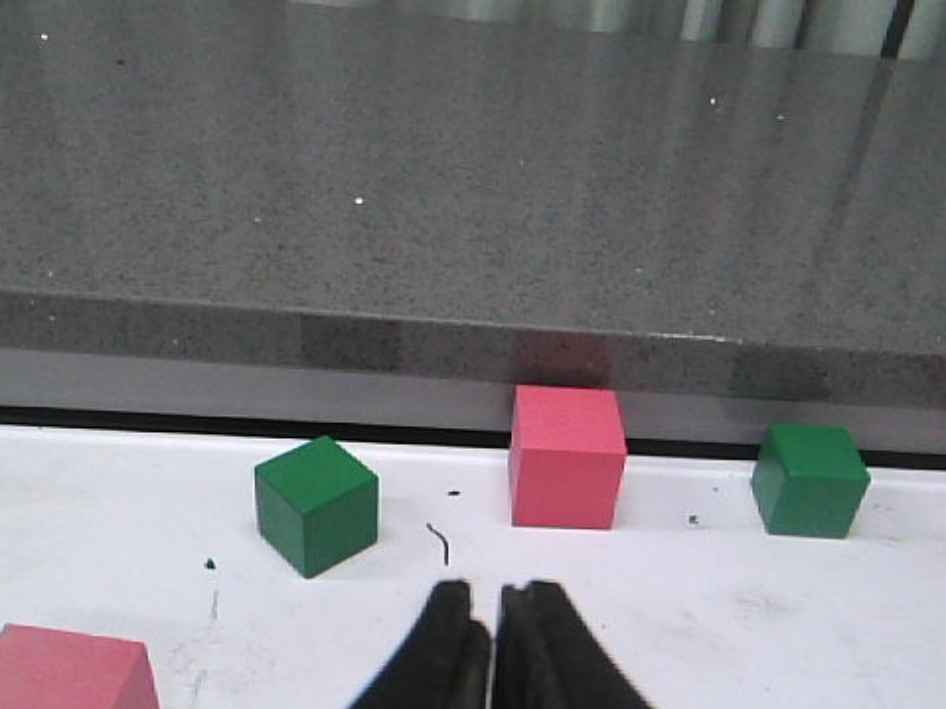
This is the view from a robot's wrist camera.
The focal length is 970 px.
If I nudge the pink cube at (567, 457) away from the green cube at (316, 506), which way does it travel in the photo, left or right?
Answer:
right
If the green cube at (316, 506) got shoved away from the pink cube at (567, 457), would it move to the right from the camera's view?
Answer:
no
